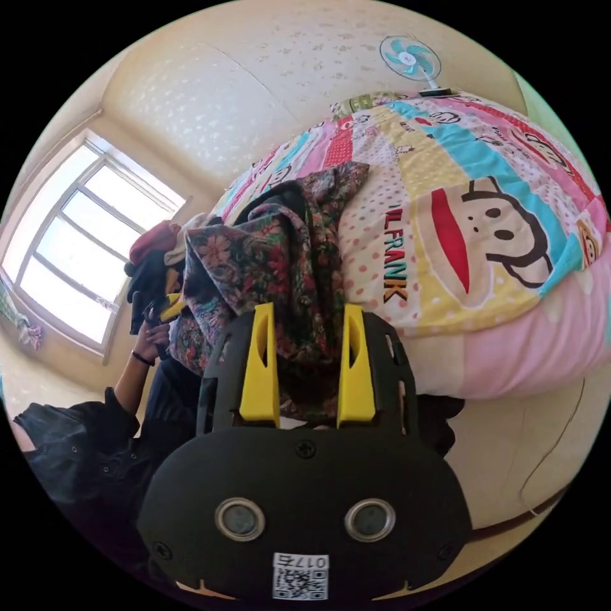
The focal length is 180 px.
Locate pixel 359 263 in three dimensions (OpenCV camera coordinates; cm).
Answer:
(6.3, -5.7, 20.0)

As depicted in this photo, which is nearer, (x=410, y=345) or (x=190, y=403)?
(x=410, y=345)

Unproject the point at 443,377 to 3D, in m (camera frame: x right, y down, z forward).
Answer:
(0.125, 0.058, 0.128)

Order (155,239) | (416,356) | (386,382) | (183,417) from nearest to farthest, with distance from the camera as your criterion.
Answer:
(386,382) → (416,356) → (183,417) → (155,239)

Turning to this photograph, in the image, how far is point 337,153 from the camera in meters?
0.456

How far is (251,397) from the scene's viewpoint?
0.064m

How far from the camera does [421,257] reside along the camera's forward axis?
0.535 ft

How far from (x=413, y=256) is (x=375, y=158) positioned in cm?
37.0

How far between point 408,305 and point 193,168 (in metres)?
2.589

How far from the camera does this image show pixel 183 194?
157.6 centimetres

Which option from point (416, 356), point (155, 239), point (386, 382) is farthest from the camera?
point (155, 239)

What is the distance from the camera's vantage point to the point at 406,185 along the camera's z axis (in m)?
0.236

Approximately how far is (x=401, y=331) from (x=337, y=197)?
25.7 centimetres

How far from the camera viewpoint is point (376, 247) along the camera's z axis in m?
0.197

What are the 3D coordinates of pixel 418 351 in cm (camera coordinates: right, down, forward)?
(10.2, 3.5, 14.1)

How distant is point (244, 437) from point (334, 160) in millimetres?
658

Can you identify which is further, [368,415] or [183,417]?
[183,417]

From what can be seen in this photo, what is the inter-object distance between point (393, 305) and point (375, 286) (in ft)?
0.095

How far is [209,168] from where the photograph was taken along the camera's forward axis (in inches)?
58.20

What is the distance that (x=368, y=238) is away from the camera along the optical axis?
0.208 m

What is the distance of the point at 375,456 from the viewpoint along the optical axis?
0.041m

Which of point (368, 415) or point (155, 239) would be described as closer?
point (368, 415)

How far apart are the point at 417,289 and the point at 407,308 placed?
0.023 metres
